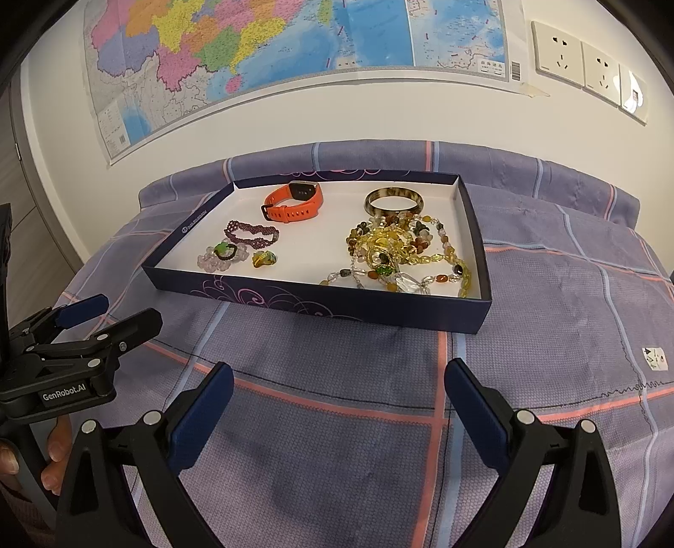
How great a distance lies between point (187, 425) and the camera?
0.204 feet

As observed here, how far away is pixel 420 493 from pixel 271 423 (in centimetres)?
8.6

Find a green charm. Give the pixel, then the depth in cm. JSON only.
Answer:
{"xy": [221, 254], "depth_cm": 21.8}

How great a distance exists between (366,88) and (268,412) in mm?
384

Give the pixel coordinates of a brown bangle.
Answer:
(393,200)

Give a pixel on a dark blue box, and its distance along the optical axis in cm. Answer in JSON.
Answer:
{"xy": [318, 303], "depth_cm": 16.2}

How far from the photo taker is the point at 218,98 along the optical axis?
33.9 centimetres

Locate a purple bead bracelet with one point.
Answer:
[251, 233]

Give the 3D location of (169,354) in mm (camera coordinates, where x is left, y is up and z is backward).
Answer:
(130, -60, -164)

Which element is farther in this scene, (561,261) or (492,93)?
(492,93)

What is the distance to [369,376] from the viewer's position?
136 millimetres

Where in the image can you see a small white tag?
(655,359)

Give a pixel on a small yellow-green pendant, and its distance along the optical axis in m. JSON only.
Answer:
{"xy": [263, 258], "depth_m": 0.217}

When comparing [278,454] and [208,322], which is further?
[208,322]

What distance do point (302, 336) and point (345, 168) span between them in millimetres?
278

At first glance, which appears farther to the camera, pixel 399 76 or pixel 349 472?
pixel 399 76

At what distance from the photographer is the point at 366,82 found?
0.29 meters

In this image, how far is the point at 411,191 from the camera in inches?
10.54

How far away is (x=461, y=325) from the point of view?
0.460ft

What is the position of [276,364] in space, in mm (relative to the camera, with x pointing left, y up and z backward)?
(37, -55, -149)

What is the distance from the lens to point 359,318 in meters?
0.16

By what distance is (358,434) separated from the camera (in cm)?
11.2

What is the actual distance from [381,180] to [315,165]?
0.438 feet
